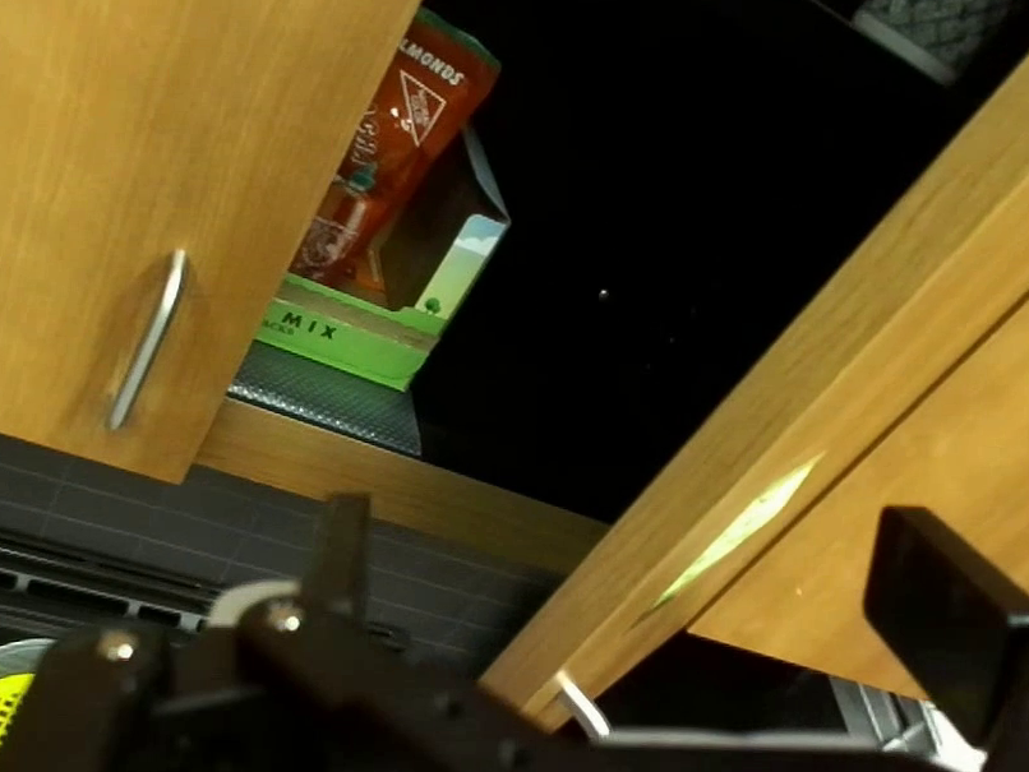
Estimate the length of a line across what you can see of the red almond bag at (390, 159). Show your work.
True size ≈ 16.7 cm
Edges: (320, 281), (464, 33)
Size in the image = √((464 - 320)² + (281 - 33)²) = 287 px
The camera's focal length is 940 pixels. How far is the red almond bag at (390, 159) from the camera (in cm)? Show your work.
Depth = focal length · true size / size in the image = 940 · 16.7 / 287 = 54.7 cm
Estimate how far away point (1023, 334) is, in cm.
54.0
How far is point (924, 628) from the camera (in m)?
0.145
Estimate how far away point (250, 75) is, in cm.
39.9
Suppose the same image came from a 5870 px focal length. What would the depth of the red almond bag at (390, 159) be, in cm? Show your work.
Depth = focal length · true size / size in the image = 5870 · 16.7 / 287 = 341.6 cm
